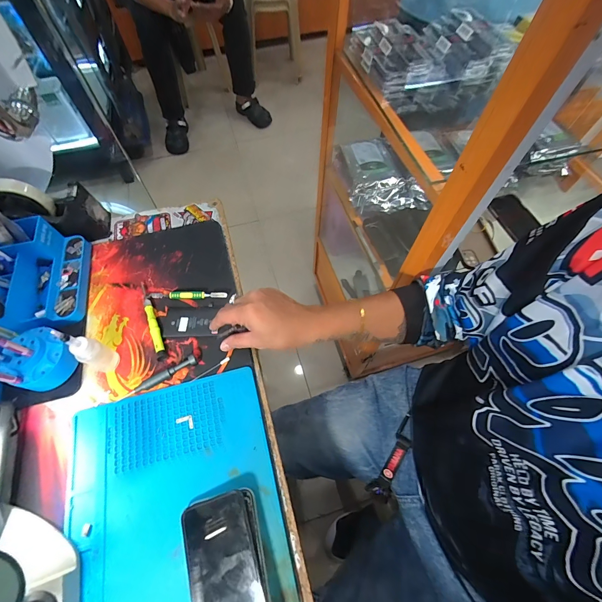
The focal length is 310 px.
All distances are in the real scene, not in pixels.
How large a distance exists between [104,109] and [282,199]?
0.970 meters

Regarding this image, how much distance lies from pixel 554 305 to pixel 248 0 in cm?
212.3

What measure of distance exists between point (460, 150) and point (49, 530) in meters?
1.081

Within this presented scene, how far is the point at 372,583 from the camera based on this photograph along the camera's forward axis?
19.06 inches

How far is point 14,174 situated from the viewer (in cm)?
50.4

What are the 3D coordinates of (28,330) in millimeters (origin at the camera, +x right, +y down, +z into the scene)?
(-359, 39, 405)

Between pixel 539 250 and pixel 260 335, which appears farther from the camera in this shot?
pixel 260 335

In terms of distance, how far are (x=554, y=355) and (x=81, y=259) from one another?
58.9 centimetres

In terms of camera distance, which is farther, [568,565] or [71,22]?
[71,22]

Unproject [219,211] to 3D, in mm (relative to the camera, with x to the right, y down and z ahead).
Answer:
(-147, -161, 555)

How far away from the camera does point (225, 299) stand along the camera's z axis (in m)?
0.467

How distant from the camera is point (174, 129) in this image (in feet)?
5.437

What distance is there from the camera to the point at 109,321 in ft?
1.489

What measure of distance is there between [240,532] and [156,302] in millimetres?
323

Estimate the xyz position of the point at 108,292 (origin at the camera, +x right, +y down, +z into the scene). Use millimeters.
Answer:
(-297, -13, 476)

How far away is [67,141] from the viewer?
1.416 metres

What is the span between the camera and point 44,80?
1.199m

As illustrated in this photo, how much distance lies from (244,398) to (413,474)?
0.299m

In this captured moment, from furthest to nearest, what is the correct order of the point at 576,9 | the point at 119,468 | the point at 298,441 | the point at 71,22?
the point at 71,22 → the point at 298,441 → the point at 119,468 → the point at 576,9

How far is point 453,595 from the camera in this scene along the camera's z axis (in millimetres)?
427

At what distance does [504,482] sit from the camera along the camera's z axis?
0.307m

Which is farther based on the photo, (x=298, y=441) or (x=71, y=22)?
(x=71, y=22)

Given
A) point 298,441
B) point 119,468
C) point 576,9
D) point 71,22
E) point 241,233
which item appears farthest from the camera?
point 71,22
